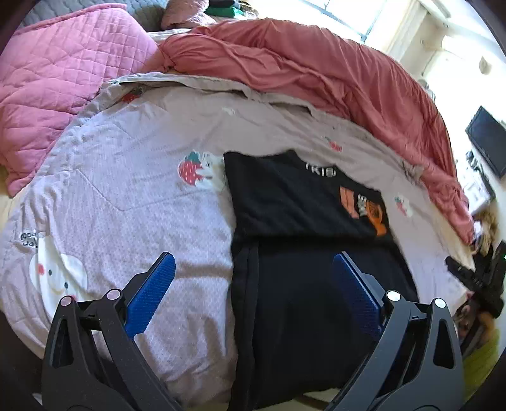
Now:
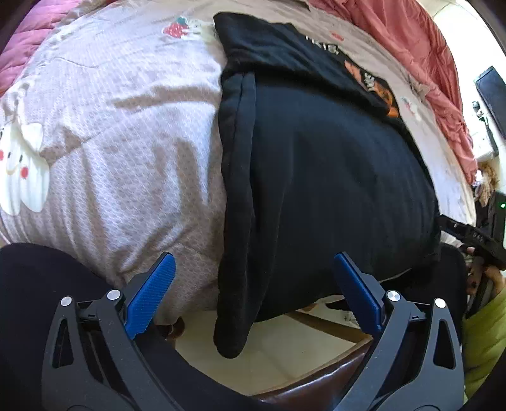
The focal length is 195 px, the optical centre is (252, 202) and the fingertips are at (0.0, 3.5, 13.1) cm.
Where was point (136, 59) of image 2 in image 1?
[158, 213]
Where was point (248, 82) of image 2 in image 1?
[253, 258]
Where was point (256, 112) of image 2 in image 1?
[258, 292]
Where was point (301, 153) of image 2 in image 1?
[289, 318]
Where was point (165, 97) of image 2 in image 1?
[190, 272]
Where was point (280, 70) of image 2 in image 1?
[279, 237]
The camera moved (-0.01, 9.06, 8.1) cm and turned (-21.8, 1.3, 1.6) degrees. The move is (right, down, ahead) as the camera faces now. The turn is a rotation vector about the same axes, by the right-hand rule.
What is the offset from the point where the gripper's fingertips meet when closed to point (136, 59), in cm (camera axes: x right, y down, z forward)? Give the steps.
Same point in image 1: (158, 213)
Lens distortion: too large to triangulate
Depth by eye ≈ 14.6 cm
Right of the camera ≈ -13.2 cm
Down from the camera ≈ -16.2 cm
Offset = (right, down, depth) - fingertips = (-13.2, -16.2, 14.6) - (0.0, 3.5, 13.1) = (-13.2, -19.7, 1.5) cm
Is that point where the fingertips would close? no
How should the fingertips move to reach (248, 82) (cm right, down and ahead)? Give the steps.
Same point in image 1: (253, 258)
Lens distortion: too large to triangulate
Depth by eye ≈ 15.8 cm
Right of the camera ≈ -0.4 cm
Down from the camera ≈ -11.2 cm
Offset = (right, down, depth) - fingertips = (-0.4, -11.2, 15.8) - (0.0, 3.5, 13.1) = (-0.4, -14.7, 2.7) cm
Is that point where the fingertips would close? no
